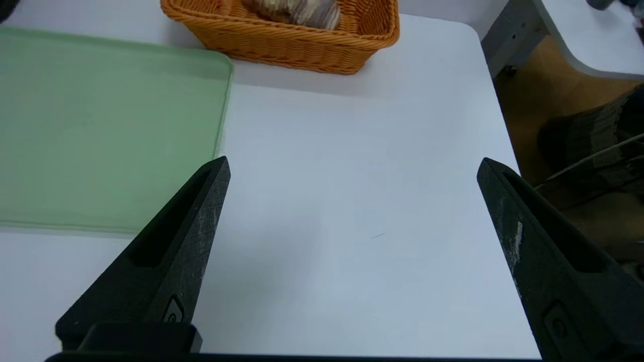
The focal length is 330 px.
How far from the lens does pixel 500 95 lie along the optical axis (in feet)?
5.01

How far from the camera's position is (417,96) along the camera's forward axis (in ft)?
1.57

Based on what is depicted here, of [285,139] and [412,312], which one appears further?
[285,139]

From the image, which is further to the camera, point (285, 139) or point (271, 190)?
point (285, 139)

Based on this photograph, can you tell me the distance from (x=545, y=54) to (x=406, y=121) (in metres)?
1.75

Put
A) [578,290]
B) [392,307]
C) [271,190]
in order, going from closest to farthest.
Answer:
[578,290]
[392,307]
[271,190]

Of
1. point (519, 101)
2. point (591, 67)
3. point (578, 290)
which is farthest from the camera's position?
point (519, 101)

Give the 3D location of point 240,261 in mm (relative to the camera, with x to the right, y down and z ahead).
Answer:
(-87, 81, 337)

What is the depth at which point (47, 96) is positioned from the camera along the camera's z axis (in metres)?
0.39

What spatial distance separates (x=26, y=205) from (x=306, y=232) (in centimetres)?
28.8

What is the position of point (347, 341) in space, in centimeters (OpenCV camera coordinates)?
(2.2, 15.4, 31.6)

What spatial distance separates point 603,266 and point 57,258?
1.333 feet

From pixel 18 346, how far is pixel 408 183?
1.356 feet

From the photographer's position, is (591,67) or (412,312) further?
(591,67)

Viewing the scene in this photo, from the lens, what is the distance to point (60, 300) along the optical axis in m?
0.30

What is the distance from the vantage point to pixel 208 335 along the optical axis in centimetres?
30.2

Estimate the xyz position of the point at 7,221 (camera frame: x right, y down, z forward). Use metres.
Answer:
(-0.313, 0.038, 0.320)

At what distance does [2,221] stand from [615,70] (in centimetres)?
90.6

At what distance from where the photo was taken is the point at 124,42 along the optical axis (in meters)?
0.44

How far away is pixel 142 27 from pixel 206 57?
0.11 meters

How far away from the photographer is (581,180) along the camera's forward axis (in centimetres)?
122.1

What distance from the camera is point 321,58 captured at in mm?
443

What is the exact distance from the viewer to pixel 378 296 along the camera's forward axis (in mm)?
339
